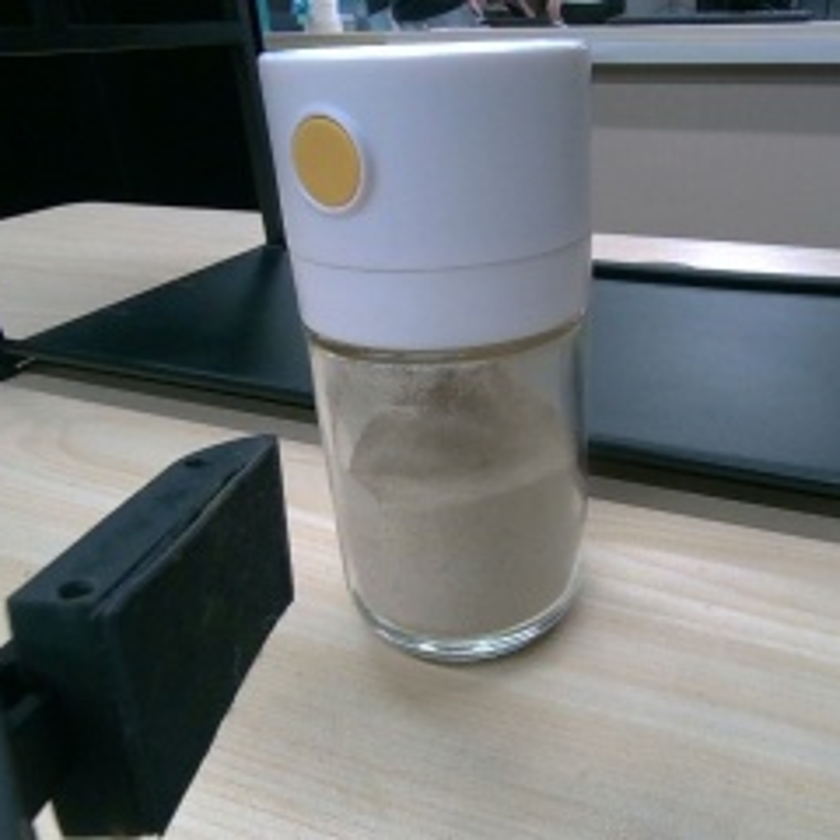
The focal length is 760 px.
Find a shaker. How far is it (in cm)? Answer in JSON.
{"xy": [428, 131], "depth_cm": 11.2}
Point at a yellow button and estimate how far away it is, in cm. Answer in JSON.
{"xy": [323, 148], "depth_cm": 11.5}
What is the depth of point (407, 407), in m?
0.140
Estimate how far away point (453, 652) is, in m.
0.172
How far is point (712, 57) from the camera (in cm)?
139.5
